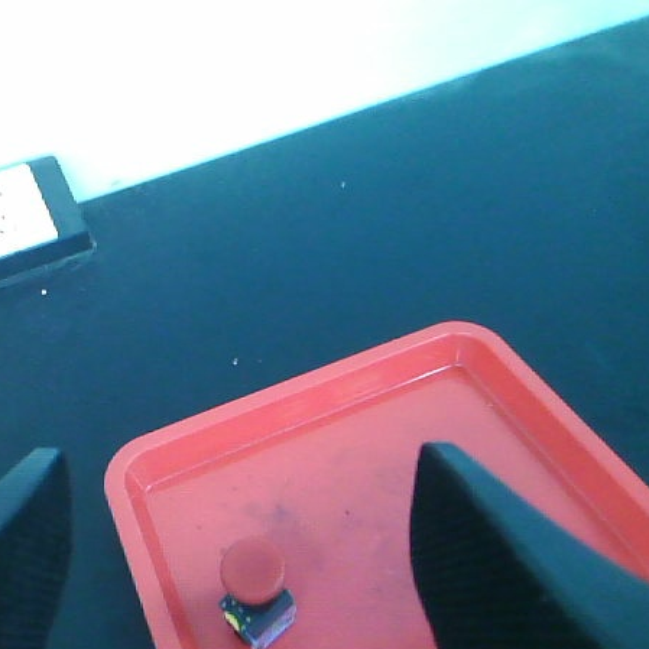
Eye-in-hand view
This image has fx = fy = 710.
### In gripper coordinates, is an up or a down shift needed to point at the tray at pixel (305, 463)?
down

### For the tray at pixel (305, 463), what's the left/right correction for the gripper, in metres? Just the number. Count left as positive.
-0.049

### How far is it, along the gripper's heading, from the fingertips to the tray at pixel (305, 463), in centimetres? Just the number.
35.4

